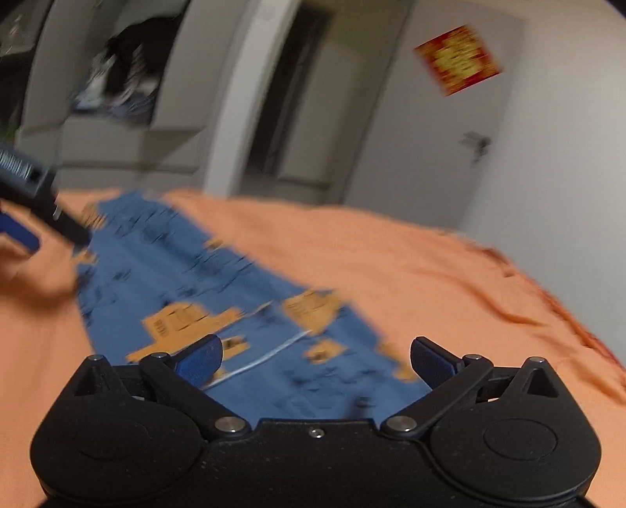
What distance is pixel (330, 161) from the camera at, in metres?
3.36
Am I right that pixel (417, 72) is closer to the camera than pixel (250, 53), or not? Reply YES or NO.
NO
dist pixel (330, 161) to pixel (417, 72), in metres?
1.86
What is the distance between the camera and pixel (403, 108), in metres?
1.71
